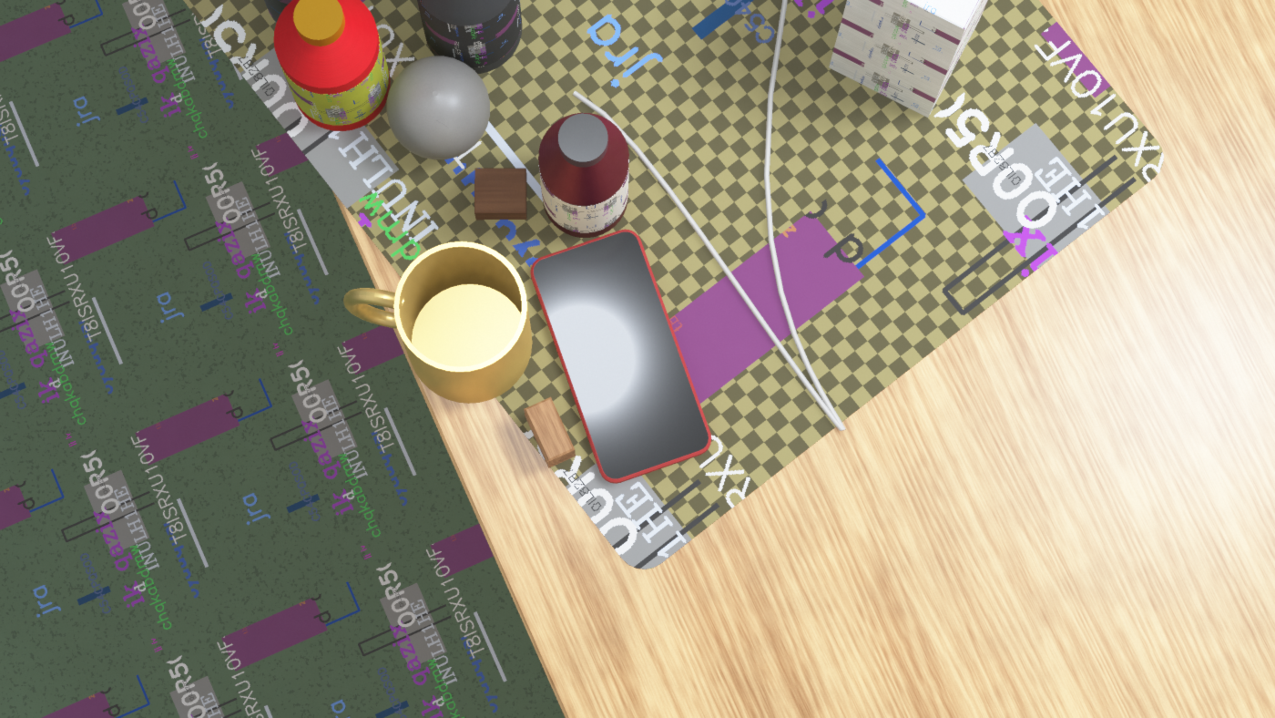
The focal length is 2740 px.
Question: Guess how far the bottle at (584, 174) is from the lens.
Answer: around 1.66 meters

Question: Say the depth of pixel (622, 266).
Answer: around 1.77 meters

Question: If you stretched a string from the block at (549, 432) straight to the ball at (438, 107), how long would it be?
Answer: around 0.22 meters

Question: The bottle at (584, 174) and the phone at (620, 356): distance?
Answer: around 0.15 meters

